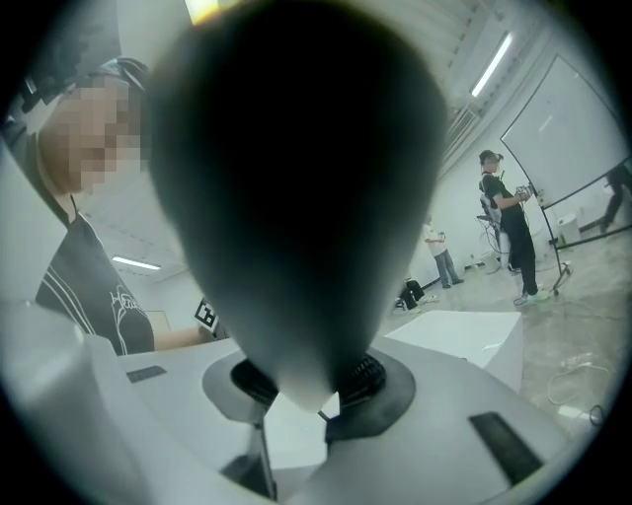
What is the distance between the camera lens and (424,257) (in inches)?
140.36

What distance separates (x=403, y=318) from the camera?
7.630 feet

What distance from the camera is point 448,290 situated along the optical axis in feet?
7.920

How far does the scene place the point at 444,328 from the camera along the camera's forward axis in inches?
30.46

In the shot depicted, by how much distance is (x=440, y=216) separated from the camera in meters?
3.277

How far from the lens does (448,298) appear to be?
2.088 metres

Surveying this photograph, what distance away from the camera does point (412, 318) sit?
2.148m

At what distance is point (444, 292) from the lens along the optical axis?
95.86 inches
